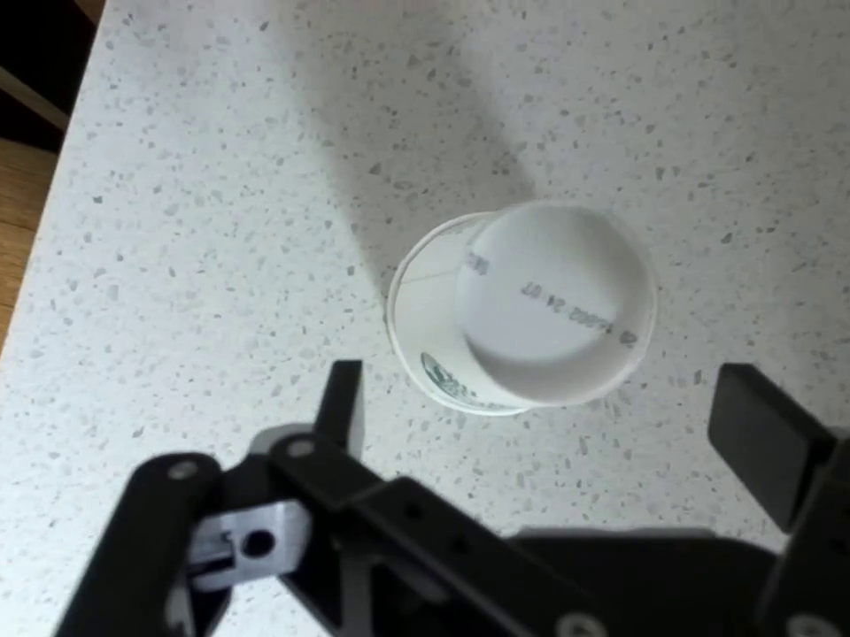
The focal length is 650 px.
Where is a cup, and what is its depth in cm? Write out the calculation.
Pixel: (522, 297)
Edge pixels: (506, 208), (538, 406)
Apparent span = sqrt((538 - 506)**2 + (406 - 208)**2) = 201 px
Physical span ~ 5.0 cm
Distance = focal length * physical span / apparent span = 650 * 5.0 / 201 = 16.2 cm
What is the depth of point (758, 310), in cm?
26.0
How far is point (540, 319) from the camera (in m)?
0.161
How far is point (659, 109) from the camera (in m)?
0.260
